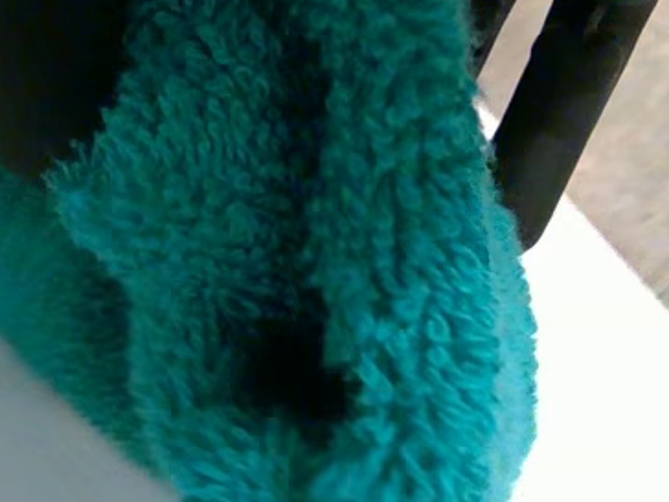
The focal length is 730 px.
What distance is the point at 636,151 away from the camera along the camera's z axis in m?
0.602

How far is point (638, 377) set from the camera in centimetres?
37.5

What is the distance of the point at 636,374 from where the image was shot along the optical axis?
0.379m

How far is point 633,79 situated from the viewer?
606mm

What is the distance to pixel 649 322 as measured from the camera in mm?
494

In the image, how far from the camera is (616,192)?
60.9cm
